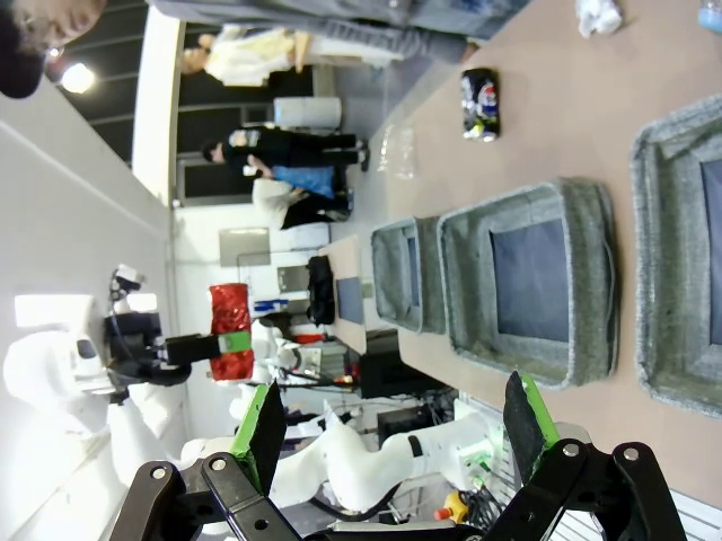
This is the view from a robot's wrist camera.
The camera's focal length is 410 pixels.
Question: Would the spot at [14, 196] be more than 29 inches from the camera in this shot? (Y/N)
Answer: Y.

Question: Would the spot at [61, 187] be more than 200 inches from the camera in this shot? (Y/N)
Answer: N.

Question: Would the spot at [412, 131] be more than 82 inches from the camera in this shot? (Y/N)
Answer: N.

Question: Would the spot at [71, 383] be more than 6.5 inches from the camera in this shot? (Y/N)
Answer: Y.

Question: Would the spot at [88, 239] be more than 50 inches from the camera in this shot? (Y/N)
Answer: Y.

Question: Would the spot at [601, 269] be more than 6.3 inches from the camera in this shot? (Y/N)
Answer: Y.

